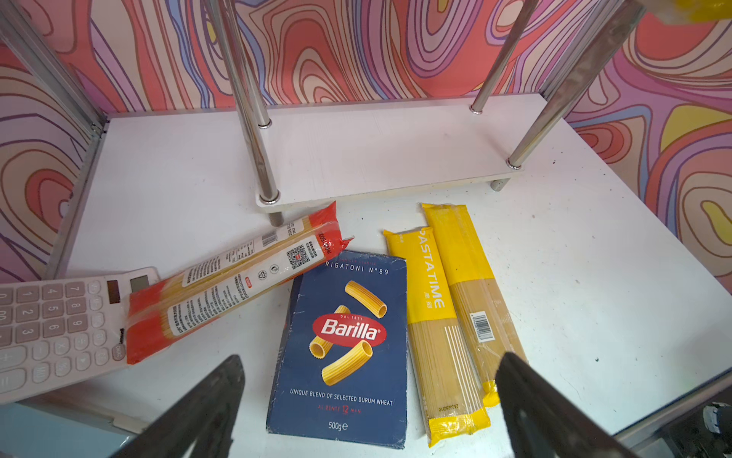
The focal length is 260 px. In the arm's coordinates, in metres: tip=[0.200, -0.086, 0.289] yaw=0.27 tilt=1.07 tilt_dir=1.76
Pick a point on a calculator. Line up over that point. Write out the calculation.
Calculator: pixel (69, 349)
Going straight down, the gripper lands at: (335, 399)
Error right in the picture ~ -0.292 m
Error up in the picture ~ 0.044 m
Picture right, in the arm's axes = (cos(yaw), sin(yaw)) = (cos(0.27), sin(0.27)) = (0.964, 0.267)
Picture up, in the arm's axes = (-sin(yaw), cos(yaw)) = (-0.267, 0.964)
Move = error right * picture right + error up * picture up = -0.292 * (0.964, 0.267) + 0.044 * (-0.267, 0.964) = (-0.293, -0.036) m
New position = tip + move = (0.200, -0.086) + (-0.293, -0.036) = (-0.093, -0.122) m
Length of the move = sqrt((-0.293)**2 + (-0.036)**2) = 0.295 m
Lined up already (within 0.02 m)? 0.295 >= 0.02, so no
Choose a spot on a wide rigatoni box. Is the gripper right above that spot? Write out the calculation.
Wide rigatoni box: pixel (339, 387)
Going straight down, the gripper lands at: (335, 399)
Error right in the picture ~ 0.004 m
Error up in the picture ~ 0.009 m
Picture right, in the arm's axes = (cos(yaw), sin(yaw)) = (cos(0.27), sin(0.27)) = (0.964, 0.267)
Picture up, in the arm's axes = (-sin(yaw), cos(yaw)) = (-0.267, 0.964)
Move = error right * picture right + error up * picture up = 0.004 * (0.964, 0.267) + 0.009 * (-0.267, 0.964) = (0.001, 0.010) m
New position = tip + move = (0.200, -0.086) + (0.001, 0.010) = (0.201, -0.076) m
Length of the move = sqrt(0.001**2 + 0.010**2) = 0.010 m
Lined up (within 0.02 m)? 0.010 < 0.02, so yes
